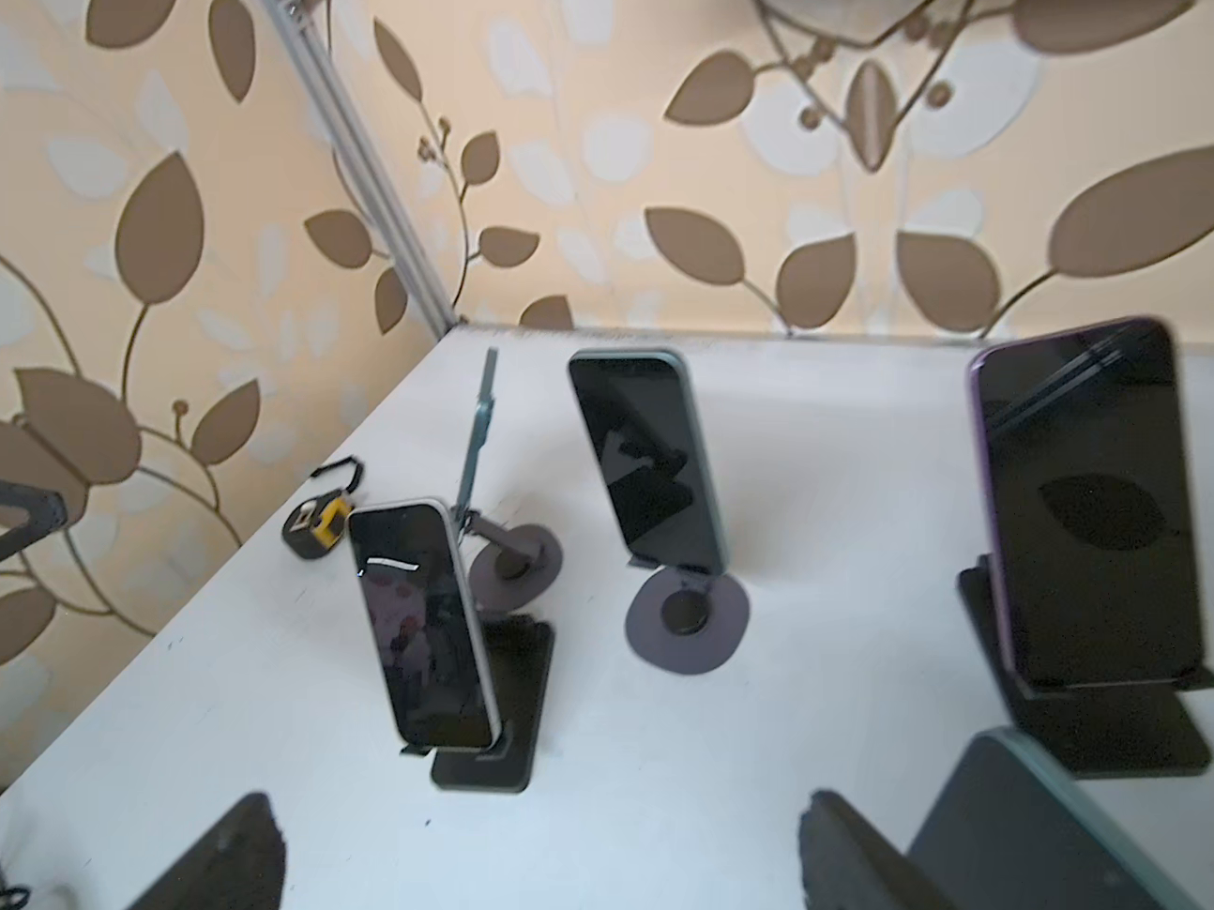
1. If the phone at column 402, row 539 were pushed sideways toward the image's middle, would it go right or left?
Right.
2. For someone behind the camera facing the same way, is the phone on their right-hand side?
No.
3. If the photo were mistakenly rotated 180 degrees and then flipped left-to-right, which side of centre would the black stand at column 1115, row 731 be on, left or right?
Right.
